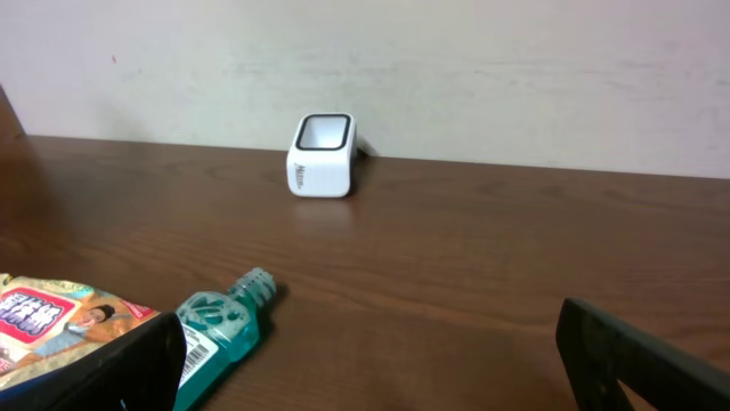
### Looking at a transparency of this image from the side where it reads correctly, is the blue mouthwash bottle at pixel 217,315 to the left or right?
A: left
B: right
A: left

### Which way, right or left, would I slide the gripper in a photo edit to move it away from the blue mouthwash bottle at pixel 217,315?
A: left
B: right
B: right

